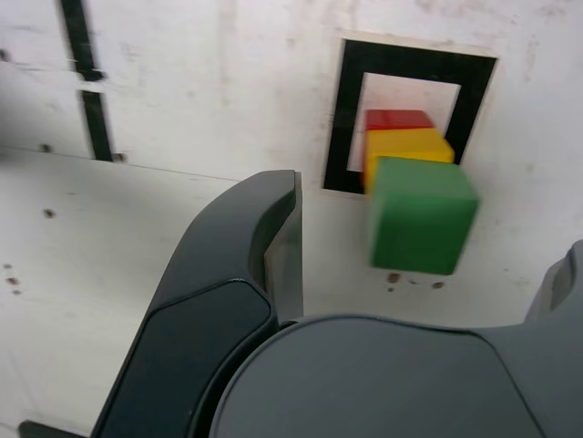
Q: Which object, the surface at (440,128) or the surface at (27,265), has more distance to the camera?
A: the surface at (27,265)
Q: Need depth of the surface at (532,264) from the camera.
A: around 11.5 in
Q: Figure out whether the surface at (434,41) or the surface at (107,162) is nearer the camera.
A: the surface at (434,41)
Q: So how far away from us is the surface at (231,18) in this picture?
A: around 9.0 in
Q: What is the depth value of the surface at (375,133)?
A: around 8.2 in
